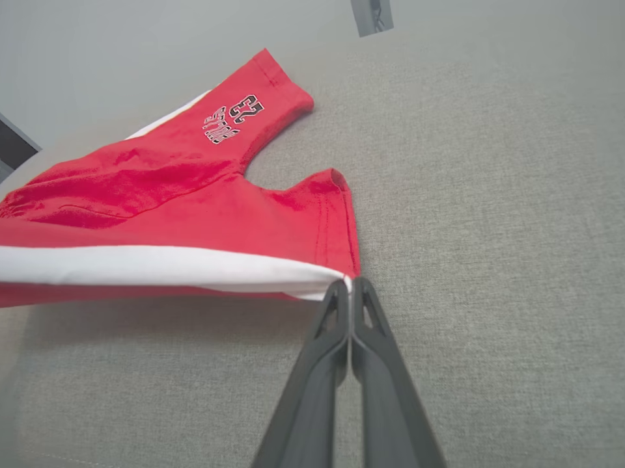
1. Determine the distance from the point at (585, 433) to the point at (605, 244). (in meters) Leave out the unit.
0.092
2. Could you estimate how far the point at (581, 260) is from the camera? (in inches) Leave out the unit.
5.7
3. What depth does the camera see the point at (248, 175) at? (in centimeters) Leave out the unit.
28.6
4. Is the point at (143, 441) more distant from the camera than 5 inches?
yes
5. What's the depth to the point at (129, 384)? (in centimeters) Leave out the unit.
20.6
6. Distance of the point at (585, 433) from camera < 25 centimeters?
yes
